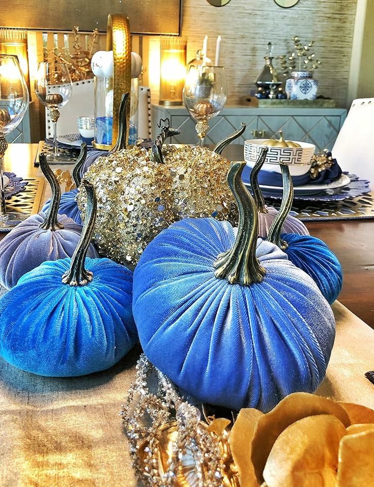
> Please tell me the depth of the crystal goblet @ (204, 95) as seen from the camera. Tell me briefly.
62.6in.
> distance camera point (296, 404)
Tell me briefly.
23.9in.
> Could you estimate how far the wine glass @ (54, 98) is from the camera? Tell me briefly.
Around 72.0in.
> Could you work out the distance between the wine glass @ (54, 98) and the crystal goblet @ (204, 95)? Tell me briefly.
roughly 17.4in
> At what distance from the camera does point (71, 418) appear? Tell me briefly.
I'd estimate 26.6in.
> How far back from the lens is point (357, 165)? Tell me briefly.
I'd say 76.8in.
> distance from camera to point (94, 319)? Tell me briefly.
That's 27.5in.
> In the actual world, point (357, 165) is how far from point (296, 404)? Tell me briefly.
~56.4in
